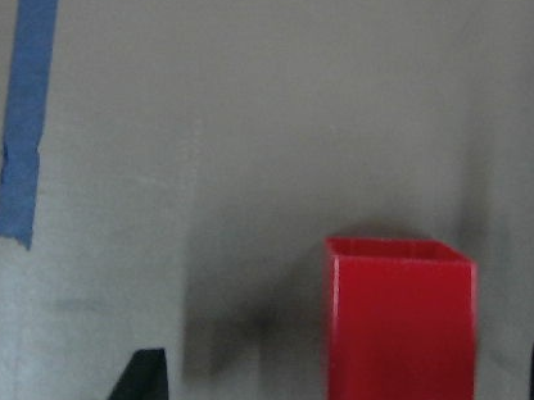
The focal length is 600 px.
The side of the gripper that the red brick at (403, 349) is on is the right.
